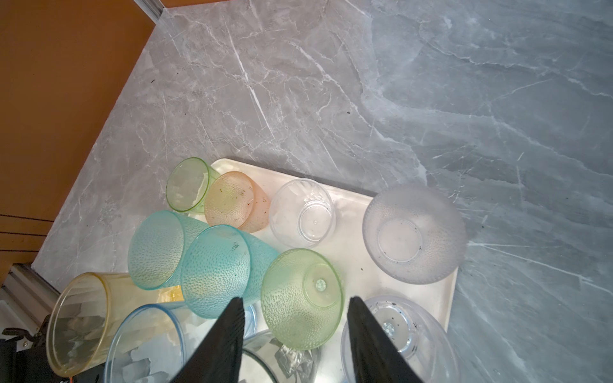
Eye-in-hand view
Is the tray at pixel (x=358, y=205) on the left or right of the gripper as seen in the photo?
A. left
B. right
B.

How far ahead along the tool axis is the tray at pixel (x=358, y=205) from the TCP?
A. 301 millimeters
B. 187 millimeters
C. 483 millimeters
B.

